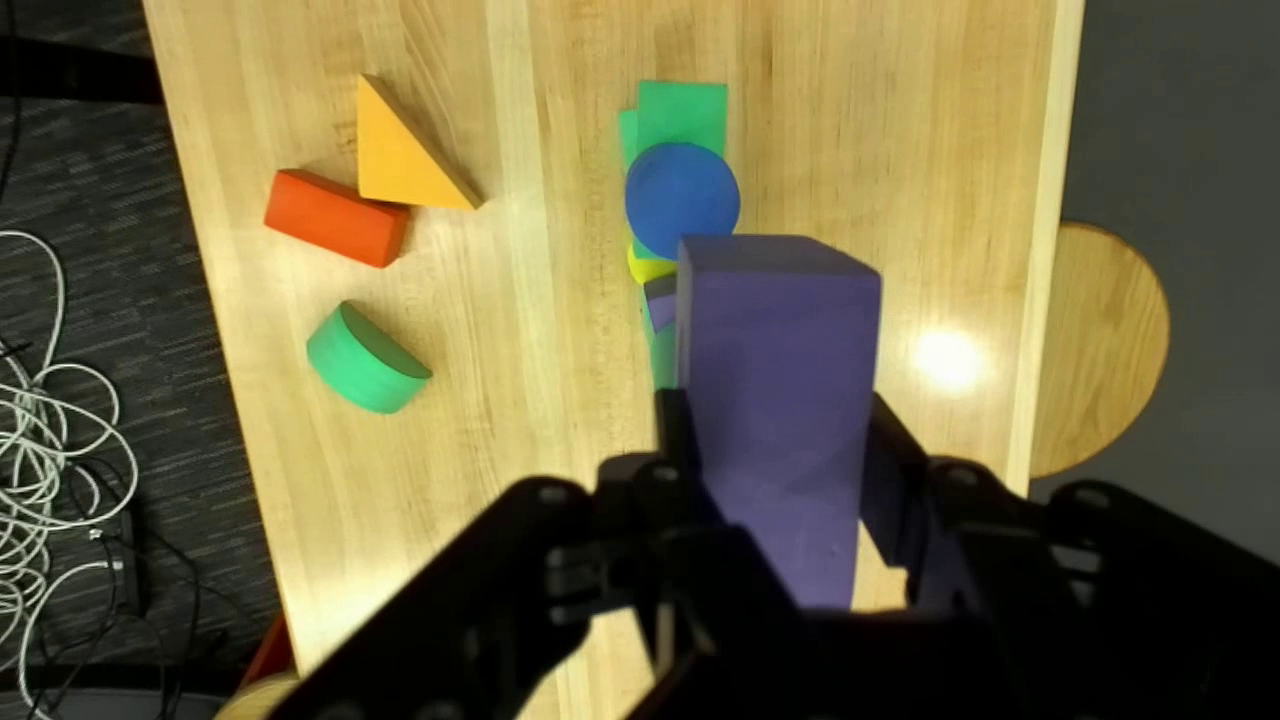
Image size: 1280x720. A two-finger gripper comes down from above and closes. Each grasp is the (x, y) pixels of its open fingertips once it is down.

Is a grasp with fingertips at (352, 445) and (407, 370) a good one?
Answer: No

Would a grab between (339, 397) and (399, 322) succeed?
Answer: Yes

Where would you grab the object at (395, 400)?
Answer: [[329, 396], [407, 323]]

